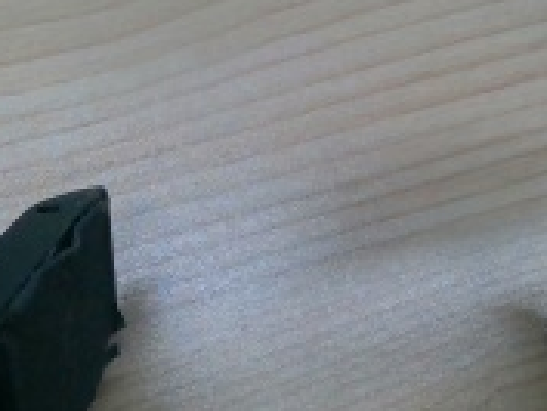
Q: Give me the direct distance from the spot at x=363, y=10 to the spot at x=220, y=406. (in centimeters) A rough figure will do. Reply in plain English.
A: Straight-line distance, the spot at x=363, y=10 to the spot at x=220, y=406: 8 cm.
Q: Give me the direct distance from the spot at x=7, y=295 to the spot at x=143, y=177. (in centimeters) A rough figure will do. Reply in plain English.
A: Straight-line distance, the spot at x=7, y=295 to the spot at x=143, y=177: 6 cm.
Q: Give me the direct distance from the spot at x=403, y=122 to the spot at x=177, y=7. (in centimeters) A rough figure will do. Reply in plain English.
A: Straight-line distance, the spot at x=403, y=122 to the spot at x=177, y=7: 5 cm.
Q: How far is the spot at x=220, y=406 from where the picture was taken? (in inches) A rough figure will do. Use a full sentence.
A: The spot at x=220, y=406 has a depth from the camera of 4 in.
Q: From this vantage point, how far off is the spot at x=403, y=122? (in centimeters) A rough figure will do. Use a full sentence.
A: The estimated depth of the spot at x=403, y=122 from the camera is 13 cm.
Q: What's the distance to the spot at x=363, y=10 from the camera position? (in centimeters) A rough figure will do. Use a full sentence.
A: Looking through the camera, the spot at x=363, y=10 is about 14 cm away.
